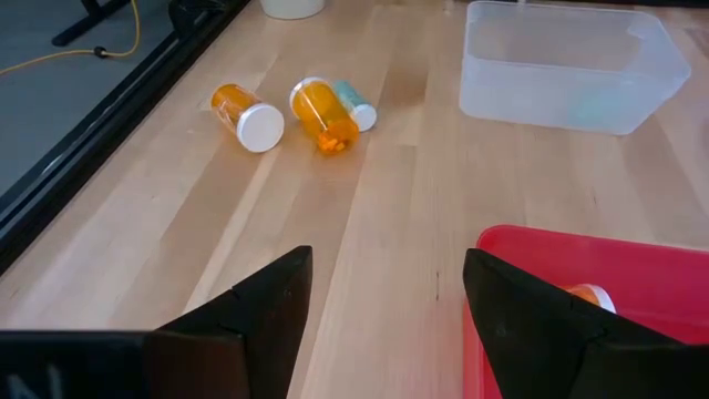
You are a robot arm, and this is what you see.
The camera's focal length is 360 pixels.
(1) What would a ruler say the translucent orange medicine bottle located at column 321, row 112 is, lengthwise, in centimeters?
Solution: 7.8 cm.
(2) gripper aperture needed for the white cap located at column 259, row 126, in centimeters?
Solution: 4.3 cm.
